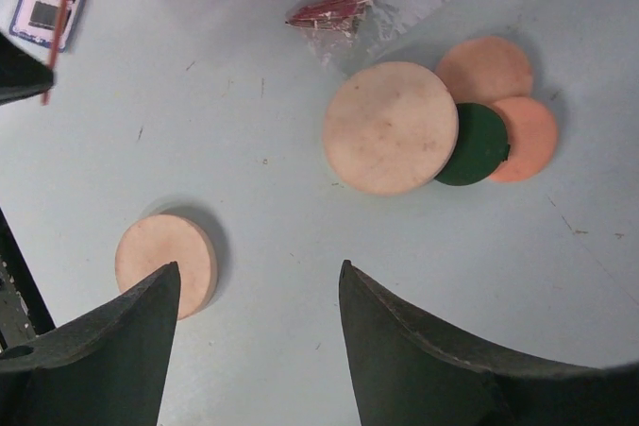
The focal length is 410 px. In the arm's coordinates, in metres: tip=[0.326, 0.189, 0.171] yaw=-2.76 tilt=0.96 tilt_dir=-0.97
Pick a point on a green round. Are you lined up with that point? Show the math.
Green round: at (479, 155)
Spot straight below the gripper: (322, 256)
Offset right in the picture: about 0.102 m
Offset up in the picture: about 0.065 m
Picture right, in the arm's axes = (cos(yaw), sin(yaw)) = (cos(-2.76), sin(-2.76)) = (-0.928, -0.372)
Picture up, in the arm's axes = (-sin(yaw), cos(yaw)) = (0.372, -0.928)
Move = offset right * picture right + offset up * picture up = 0.102 * (-0.928, -0.372) + 0.065 * (0.372, -0.928) = (-0.070, -0.098) m
Goal = tip + move = (0.326, 0.189) + (-0.070, -0.098) = (0.256, 0.091) m
Distance to move = sqrt((-0.070)^2 + (-0.098)^2) = 0.120 m
Lined up (within 0.02 m)? 0.120 >= 0.02, so no
